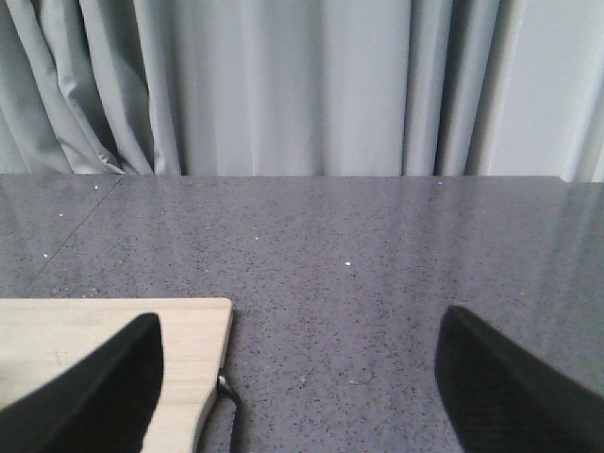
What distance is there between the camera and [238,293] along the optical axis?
0.463 m

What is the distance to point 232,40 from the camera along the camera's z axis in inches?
25.61

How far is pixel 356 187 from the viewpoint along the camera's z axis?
68.9cm

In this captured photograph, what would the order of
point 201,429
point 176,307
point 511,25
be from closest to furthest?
point 201,429 < point 176,307 < point 511,25

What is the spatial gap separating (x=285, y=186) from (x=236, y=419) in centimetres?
41.0

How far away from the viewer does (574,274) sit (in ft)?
1.615

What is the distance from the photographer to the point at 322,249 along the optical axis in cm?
53.6

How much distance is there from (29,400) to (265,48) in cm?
61.6

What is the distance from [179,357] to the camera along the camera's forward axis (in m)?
0.363

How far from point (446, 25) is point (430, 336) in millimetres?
417

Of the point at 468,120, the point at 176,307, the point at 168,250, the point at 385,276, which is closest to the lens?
the point at 176,307

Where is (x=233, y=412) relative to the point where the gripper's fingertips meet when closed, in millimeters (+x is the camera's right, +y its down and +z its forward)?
(-53, 111, 221)

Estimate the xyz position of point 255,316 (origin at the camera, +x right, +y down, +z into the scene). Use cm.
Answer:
(-4.7, 9.4, 43.2)

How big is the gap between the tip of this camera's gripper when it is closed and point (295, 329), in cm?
30.8

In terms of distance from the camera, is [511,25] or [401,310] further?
[511,25]

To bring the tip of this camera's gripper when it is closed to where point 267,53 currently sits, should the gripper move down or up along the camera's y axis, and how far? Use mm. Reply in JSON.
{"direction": "up", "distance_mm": 256}

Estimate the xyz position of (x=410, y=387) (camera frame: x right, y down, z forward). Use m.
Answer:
(0.081, 0.132, 0.360)

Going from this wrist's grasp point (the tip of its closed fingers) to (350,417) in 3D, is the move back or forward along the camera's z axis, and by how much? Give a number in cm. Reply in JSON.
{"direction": "forward", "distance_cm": 21.9}

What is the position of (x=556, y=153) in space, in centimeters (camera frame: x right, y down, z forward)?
(37.8, -9.5, 70.2)

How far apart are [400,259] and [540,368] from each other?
0.439 metres

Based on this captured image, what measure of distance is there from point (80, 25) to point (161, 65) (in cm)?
11.2

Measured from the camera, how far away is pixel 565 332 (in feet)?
1.356

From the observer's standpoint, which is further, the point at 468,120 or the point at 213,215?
the point at 468,120

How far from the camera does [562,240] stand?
55.3 cm

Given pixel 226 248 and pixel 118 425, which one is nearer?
pixel 118 425

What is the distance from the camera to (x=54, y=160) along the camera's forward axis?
2.366ft

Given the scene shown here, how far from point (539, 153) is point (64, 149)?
0.725 meters
